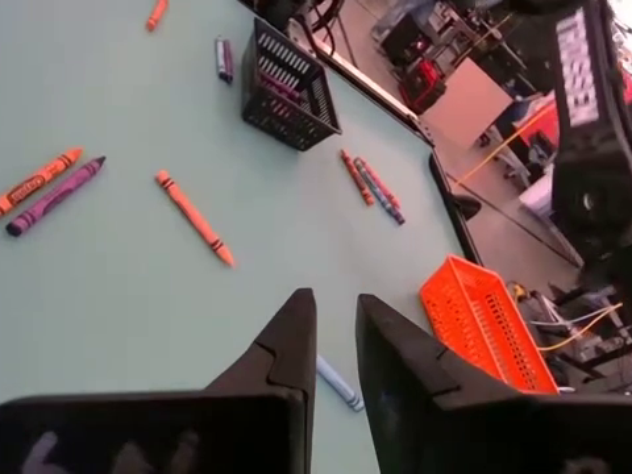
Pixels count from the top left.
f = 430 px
Query: What's the distance from my viewpoint to point [36, 257] in centimeters? Round it. Don't use digits.
Result: twenty-two centimetres
Query: Say how far point [204, 120] is from point [36, 257]. Give it in centimeters. Round it. Don't use digits.
Result: twenty-three centimetres
Query: Where along the depth axis is point [204, 120], counting from the camera in centimeters? Round it. Don't use digits.
Result: forty-one centimetres
Query: Could you estimate how far point [428, 366] is from the camera in centimeters? Round it. Don't use digits.
Result: seven centimetres
